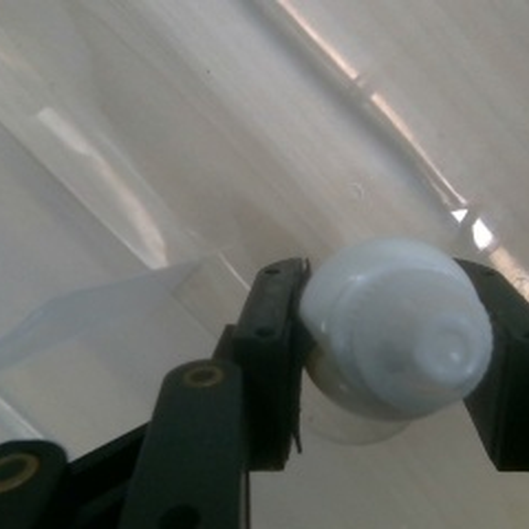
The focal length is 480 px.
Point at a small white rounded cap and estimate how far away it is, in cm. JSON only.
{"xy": [393, 314], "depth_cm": 6.8}
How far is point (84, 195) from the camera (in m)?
0.16
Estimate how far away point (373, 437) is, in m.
0.17
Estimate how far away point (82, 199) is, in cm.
15.9
